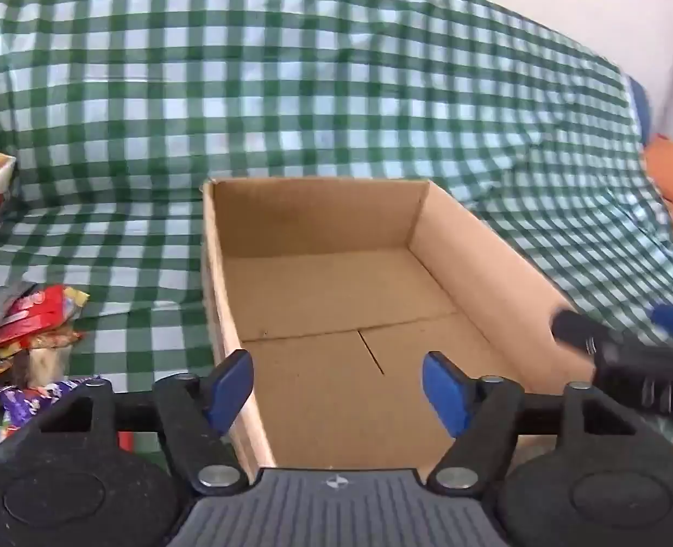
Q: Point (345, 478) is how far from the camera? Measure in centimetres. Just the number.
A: 6.1
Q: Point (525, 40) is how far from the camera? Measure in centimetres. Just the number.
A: 75.4
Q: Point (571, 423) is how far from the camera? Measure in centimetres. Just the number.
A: 7.1
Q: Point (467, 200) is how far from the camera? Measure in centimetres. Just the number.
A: 70.0
